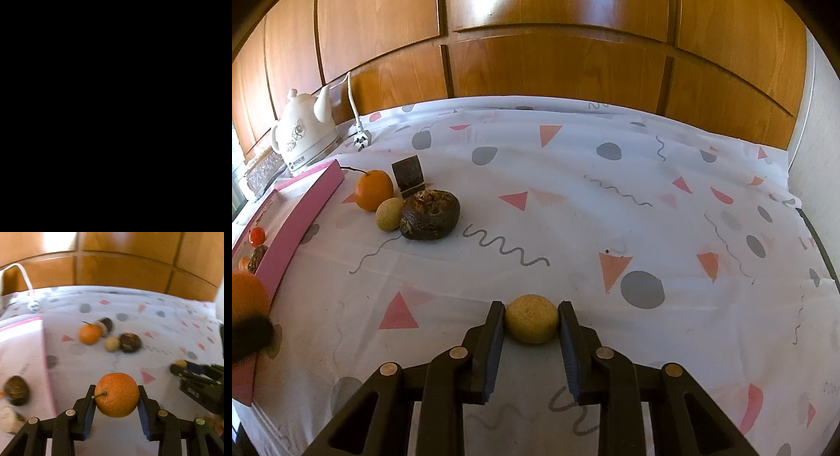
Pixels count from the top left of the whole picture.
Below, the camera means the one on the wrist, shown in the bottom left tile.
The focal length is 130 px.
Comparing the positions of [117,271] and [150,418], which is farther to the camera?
[117,271]

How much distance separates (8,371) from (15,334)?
0.099 m

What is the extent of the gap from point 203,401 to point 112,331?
0.224 m

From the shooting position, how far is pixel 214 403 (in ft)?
0.318

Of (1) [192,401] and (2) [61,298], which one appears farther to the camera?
(2) [61,298]

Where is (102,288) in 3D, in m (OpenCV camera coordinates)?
(-0.035, -0.204, 0.436)

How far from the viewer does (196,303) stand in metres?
0.499

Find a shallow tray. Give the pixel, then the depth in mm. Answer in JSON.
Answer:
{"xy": [27, 355], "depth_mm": 193}

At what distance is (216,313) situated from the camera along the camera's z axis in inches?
21.88

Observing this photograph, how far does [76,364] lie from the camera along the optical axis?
7.91 inches

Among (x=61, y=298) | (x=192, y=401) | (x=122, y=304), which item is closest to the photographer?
(x=192, y=401)

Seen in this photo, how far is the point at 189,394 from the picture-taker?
13.4 centimetres

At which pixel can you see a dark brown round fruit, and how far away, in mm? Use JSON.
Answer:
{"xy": [16, 390], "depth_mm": 121}

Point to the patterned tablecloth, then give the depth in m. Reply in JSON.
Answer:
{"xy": [158, 326], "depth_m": 0.330}

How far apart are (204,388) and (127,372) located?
12.3 cm

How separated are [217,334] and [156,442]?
48.4cm

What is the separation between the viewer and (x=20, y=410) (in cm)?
12.2

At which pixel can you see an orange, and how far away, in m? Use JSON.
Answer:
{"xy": [117, 395], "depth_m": 0.090}

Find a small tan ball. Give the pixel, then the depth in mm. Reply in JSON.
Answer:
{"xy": [112, 344], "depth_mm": 229}

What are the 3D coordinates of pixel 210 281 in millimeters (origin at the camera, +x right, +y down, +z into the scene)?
(529, -355, 475)

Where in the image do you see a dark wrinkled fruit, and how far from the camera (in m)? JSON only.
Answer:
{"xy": [130, 342], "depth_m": 0.233}

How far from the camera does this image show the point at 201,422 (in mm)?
55

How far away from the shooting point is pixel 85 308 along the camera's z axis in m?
0.323
